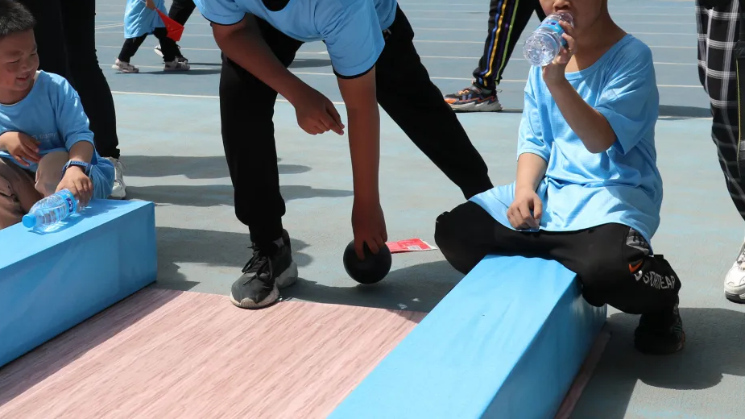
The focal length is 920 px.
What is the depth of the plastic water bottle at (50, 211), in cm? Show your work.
Opposite edges: (28, 230), (71, 192)
Actual size ≈ 16.5 cm
Size in the image = √((71 - 28)² + (230 - 192)²) = 57 px
Distance = focal length × actual size / size in the image = 920 × 16.5 / 57 = 266.3 cm
